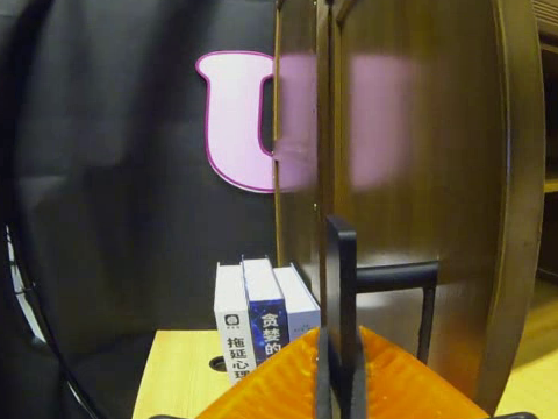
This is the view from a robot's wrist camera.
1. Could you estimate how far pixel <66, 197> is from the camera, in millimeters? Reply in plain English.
Pixel <66, 197> lies at roughly 470 mm from the camera.
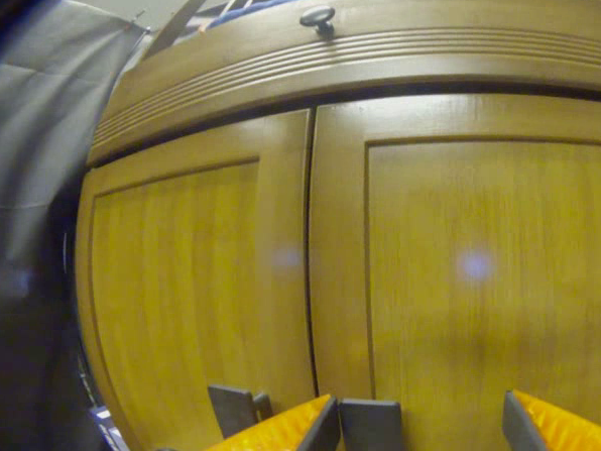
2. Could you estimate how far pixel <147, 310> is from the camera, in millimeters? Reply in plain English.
Pixel <147, 310> lies at roughly 281 mm from the camera.
